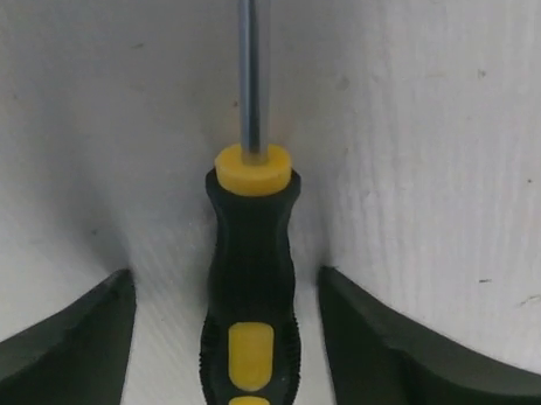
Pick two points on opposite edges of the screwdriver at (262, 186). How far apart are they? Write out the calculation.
Real span ≈ 2.3 cm
Endpoints: (206, 186), (299, 186)
Span in the image = 299 - 206 = 93 px
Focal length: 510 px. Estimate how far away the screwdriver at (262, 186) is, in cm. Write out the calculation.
Distance from the camera = focal length * real span / span in the image = 510 * 2.3 / 93 = 12.6 cm
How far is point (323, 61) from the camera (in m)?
0.11
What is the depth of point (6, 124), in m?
0.12
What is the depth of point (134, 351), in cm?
17.6
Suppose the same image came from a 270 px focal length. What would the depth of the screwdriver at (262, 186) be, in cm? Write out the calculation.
Distance from the camera = focal length * real span / span in the image = 270 * 2.3 / 93 = 6.7 cm
